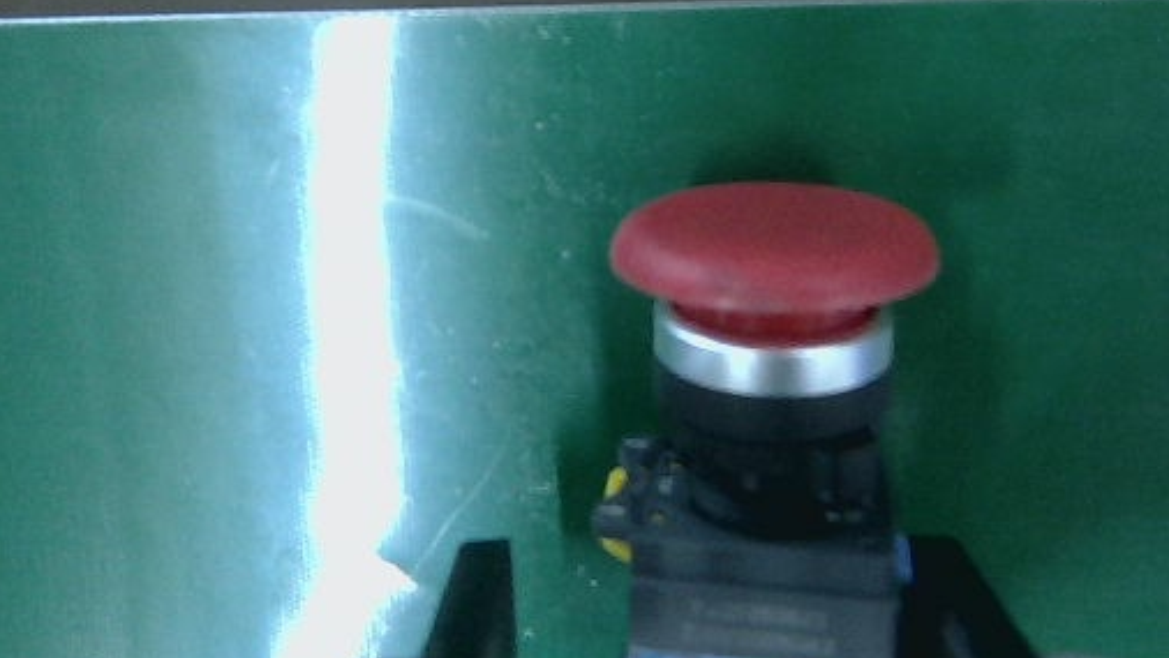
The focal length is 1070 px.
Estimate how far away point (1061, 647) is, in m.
0.16
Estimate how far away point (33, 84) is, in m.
0.17
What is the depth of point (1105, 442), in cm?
15.1
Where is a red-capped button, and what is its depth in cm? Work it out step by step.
Pixel: (768, 264)
Edge pixels: (613, 264), (936, 264)
Span in the image = 936 − 613 = 323 px
True span ≈ 4.1 cm
Depth = focal length × true span ÷ span in the image = 1070 × 4.1 ÷ 323 = 13.6 cm
